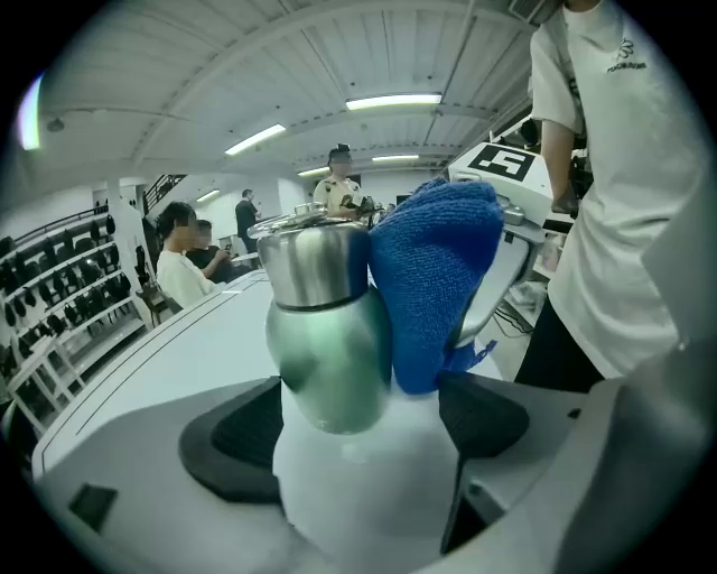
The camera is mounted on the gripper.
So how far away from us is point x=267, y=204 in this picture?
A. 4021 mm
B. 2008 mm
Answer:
A
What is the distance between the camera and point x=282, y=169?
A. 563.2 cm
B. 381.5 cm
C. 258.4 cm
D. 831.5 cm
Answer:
B
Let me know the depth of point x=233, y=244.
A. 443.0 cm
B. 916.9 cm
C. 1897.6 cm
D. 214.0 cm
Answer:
A
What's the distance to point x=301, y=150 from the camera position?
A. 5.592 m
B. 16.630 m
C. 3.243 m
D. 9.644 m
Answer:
C
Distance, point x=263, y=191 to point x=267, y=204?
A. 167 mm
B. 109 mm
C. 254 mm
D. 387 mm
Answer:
D
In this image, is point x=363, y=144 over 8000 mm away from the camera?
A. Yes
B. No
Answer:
B
